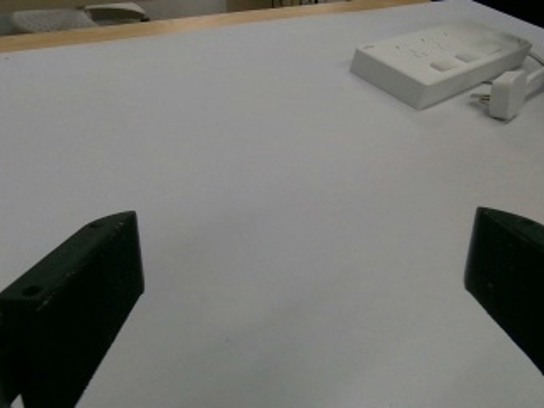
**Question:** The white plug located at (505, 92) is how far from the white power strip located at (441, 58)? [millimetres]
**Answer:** 72 millimetres

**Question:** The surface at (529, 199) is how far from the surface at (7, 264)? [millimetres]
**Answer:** 322 millimetres

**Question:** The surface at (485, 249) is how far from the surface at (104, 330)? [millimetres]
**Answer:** 88 millimetres

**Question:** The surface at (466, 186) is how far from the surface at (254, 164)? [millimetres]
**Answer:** 151 millimetres

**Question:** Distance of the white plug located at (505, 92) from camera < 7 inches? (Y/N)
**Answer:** N

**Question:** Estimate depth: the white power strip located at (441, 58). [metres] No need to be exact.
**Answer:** 0.36 metres

